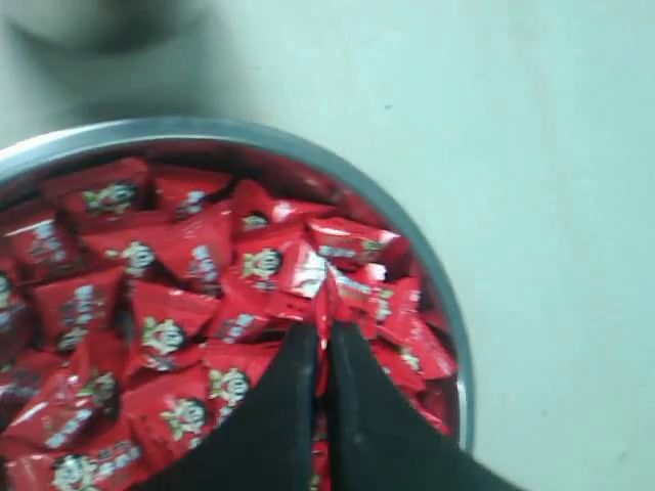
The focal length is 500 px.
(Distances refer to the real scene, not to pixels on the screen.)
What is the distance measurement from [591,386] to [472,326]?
0.103 m

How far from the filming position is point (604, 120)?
303 millimetres

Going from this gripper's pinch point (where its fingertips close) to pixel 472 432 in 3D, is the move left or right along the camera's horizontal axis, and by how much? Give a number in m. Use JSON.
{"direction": "right", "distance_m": 0.063}

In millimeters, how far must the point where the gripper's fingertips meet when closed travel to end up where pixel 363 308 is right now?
72

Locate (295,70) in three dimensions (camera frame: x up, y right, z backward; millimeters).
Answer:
(65, -13, -215)

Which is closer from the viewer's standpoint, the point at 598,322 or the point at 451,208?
the point at 451,208

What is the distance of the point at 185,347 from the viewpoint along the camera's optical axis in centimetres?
18.0

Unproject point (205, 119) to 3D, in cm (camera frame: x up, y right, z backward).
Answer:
(3.4, -3.9, -16.3)

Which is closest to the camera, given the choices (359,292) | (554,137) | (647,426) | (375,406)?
(375,406)

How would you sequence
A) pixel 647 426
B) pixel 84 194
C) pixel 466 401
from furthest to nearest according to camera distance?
pixel 647 426 > pixel 466 401 > pixel 84 194

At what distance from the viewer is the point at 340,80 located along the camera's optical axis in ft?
0.737

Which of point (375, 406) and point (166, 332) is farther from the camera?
point (166, 332)

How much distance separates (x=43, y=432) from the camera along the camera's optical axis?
0.518 ft

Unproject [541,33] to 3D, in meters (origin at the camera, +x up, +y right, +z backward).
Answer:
(0.104, 0.118, -0.278)

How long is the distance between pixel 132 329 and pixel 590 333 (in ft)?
0.852

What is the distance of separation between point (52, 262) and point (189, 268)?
42mm

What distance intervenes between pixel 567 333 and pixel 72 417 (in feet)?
0.845

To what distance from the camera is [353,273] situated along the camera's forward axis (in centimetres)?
20.2

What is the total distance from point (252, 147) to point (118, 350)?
83mm

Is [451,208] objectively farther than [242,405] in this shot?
Yes

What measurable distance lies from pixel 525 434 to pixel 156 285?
22.2cm

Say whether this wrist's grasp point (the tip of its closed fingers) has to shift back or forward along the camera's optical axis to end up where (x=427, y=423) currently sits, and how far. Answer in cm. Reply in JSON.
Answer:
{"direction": "back", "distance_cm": 4.4}

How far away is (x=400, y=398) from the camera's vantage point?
83 millimetres

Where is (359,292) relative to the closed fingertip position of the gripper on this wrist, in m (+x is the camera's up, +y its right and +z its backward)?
(0.006, 0.013, -0.070)

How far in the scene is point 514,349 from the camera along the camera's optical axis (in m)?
0.277

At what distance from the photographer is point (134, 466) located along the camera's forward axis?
0.163 metres

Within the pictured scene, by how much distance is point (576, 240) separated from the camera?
296 mm
